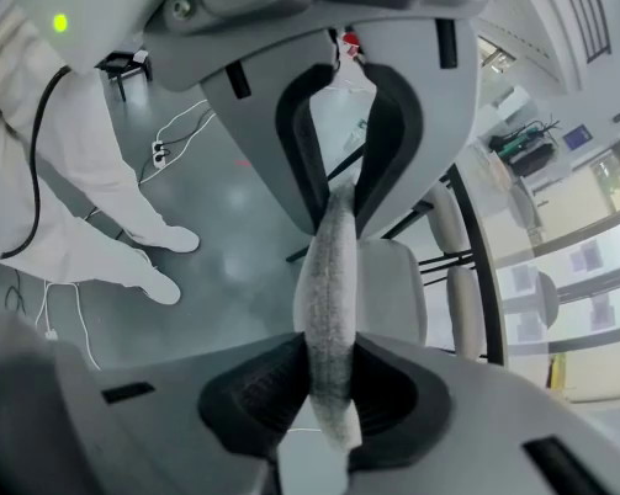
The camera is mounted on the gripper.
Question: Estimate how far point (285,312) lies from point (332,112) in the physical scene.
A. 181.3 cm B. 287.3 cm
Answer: A.

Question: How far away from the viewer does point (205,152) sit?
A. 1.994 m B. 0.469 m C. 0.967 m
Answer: C.

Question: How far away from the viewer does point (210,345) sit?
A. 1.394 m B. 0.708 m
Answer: B.

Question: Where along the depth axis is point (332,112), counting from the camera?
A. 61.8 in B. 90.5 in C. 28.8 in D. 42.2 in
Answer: A.

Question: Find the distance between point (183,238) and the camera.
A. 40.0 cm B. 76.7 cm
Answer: B.

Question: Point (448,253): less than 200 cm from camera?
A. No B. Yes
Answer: B.

